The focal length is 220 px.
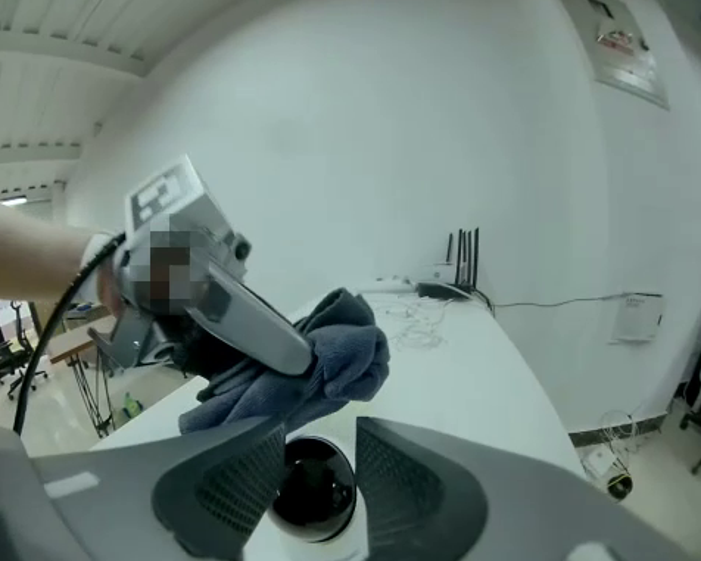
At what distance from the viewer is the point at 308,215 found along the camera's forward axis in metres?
1.041

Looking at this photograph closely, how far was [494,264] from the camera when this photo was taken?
86.0cm

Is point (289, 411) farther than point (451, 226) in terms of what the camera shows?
No

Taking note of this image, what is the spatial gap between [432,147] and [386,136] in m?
0.194

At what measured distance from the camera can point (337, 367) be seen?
116 mm

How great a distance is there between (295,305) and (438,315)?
0.773 meters

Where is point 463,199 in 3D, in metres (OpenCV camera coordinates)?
(0.455, -0.332, 0.859)

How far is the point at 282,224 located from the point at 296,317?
60.9 centimetres

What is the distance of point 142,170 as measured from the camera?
4.194 ft

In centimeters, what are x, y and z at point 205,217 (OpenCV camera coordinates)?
(-9.6, -4.5, 13.1)

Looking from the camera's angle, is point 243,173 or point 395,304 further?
point 243,173

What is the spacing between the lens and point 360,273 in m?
1.035

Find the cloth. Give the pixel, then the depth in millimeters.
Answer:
(317, 357), 117 millimeters

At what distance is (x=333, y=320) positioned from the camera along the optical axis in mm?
131

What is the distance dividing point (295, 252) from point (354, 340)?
1.026m

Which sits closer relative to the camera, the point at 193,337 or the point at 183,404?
the point at 193,337

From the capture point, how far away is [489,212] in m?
0.835

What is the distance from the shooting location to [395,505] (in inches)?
2.50
